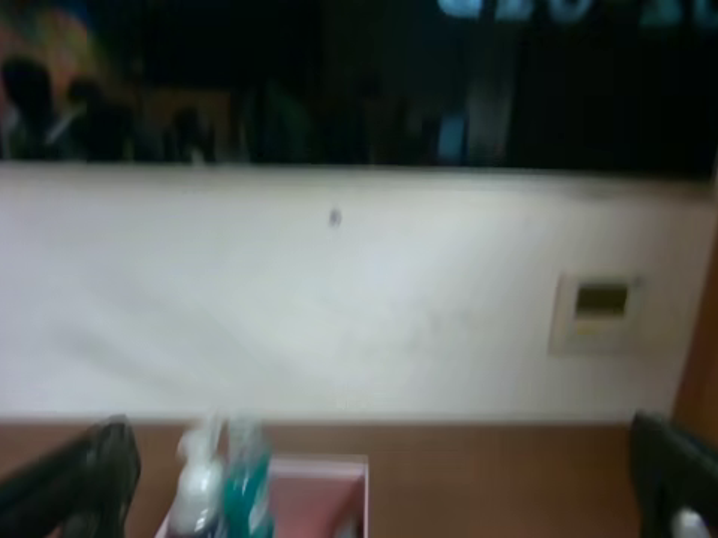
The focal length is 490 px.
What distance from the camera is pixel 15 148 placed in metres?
0.675

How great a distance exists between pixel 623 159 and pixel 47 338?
89.6 centimetres

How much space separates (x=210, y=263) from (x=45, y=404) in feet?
1.171

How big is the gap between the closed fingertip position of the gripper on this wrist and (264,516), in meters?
0.468

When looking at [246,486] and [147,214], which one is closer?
[246,486]

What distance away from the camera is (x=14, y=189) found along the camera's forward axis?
678mm

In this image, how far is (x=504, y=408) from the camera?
0.789 meters

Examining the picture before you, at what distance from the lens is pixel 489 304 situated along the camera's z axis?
2.415ft

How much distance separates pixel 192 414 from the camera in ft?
2.568

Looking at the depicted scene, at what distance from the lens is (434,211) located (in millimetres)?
698

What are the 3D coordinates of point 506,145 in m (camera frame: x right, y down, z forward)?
(0.210, -0.176, 0.685)

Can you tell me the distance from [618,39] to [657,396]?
0.563m

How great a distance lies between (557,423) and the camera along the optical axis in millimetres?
790

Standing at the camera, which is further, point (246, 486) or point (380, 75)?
point (380, 75)

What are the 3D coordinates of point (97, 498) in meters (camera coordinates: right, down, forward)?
(-0.045, 0.039, 0.083)

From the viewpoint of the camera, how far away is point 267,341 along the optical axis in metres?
0.751

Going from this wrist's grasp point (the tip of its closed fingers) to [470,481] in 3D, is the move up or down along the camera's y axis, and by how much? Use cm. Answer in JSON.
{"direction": "down", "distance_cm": 25.5}

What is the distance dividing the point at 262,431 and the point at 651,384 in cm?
63.5

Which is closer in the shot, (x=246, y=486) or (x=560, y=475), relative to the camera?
(x=246, y=486)

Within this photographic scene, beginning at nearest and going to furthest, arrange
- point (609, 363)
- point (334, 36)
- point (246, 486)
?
point (246, 486)
point (334, 36)
point (609, 363)

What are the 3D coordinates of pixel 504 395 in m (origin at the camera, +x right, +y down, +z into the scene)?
(0.237, 0.205, 0.782)

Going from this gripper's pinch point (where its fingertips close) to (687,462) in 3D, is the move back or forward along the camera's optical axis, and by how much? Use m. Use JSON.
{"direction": "back", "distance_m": 0.020}

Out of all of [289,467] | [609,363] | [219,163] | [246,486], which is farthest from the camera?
[609,363]

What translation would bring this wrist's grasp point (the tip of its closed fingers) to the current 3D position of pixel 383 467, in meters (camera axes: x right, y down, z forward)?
(0.033, 0.244, 0.587)

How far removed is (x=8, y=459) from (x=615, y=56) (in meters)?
1.010

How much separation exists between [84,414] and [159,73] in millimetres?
536

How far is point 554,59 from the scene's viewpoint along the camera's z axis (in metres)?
0.653
